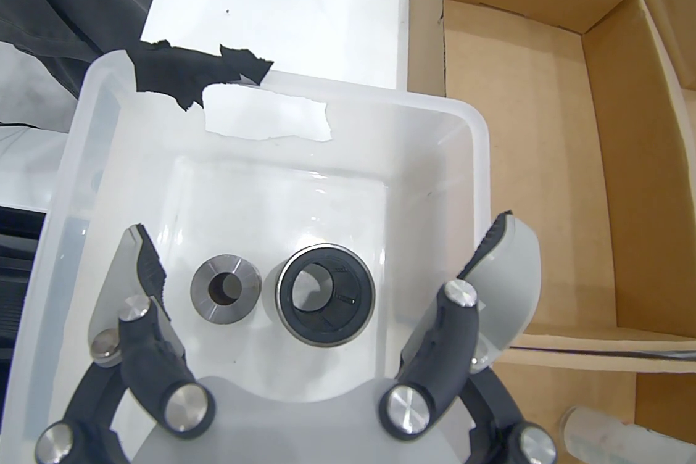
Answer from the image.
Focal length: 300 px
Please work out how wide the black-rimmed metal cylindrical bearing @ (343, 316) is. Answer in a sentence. Width-wise, the black-rimmed metal cylindrical bearing @ (343, 316) comes in at 2 in.
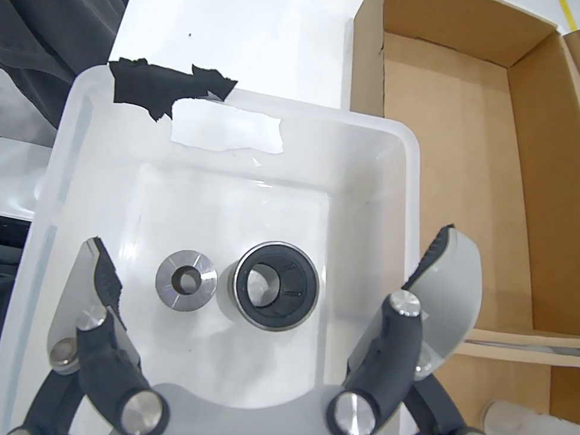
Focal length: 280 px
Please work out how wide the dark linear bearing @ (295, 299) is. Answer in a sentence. Width-wise, the dark linear bearing @ (295, 299) comes in at 2 in.
